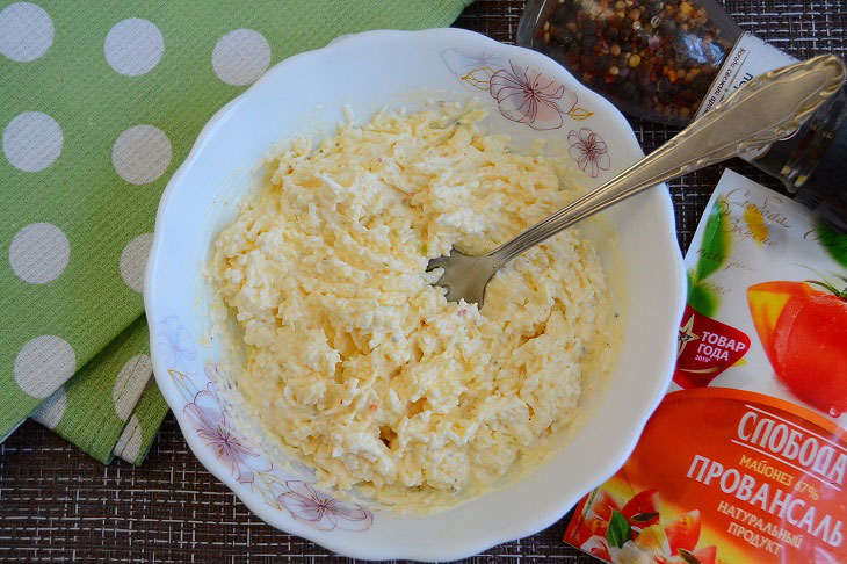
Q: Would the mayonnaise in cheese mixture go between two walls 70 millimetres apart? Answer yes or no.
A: No.
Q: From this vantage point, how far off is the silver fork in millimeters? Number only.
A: 331
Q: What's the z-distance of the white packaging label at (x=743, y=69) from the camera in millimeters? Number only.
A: 359
